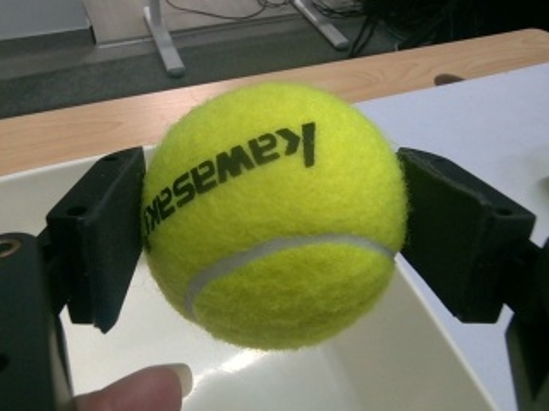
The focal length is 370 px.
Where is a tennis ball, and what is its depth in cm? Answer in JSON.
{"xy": [273, 201], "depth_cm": 7.8}
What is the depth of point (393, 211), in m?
0.09
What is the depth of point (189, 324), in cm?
23.6
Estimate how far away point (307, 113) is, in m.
0.09
